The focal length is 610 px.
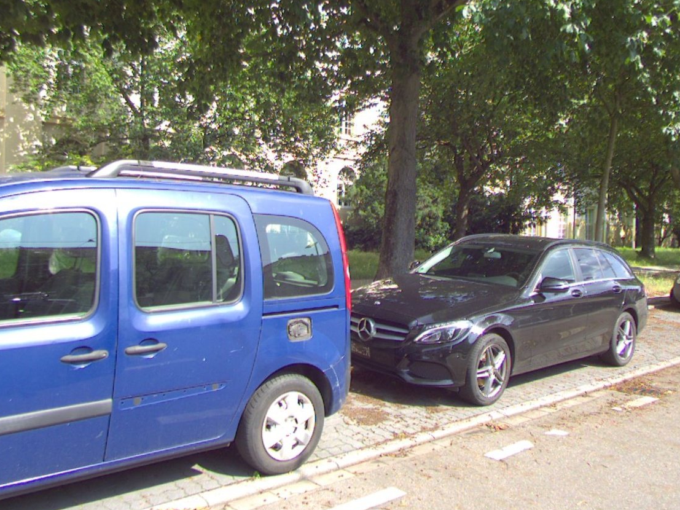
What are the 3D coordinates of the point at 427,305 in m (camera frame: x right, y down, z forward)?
(0.78, 0.43, 5.58)

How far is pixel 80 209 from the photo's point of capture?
9.77 feet

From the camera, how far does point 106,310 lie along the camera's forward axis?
4.65 meters

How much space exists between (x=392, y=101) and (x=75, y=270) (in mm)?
8773

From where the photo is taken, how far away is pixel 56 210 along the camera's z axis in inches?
114

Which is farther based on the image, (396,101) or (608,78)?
(608,78)

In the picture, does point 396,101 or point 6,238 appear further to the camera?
point 396,101

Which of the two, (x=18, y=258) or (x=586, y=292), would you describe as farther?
(x=586, y=292)

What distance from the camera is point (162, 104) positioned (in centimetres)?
1955

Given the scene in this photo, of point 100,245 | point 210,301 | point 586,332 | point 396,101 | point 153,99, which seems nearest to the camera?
point 100,245

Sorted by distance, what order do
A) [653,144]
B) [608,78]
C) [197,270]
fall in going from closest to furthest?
[197,270]
[608,78]
[653,144]

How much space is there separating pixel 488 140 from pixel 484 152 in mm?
385

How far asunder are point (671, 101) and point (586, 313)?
9163 mm

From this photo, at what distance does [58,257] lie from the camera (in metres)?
2.89

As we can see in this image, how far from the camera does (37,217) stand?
281cm

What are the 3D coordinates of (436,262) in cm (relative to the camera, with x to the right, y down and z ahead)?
(113, 8, 741)

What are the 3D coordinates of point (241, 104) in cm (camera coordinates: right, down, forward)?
(-402, -582, 2415)

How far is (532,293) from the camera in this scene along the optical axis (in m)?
6.20

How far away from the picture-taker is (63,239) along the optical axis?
10.9ft

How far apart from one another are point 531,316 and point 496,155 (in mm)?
14344

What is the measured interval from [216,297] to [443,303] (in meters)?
2.61

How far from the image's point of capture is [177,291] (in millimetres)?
4318

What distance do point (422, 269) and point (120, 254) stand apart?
4770 mm
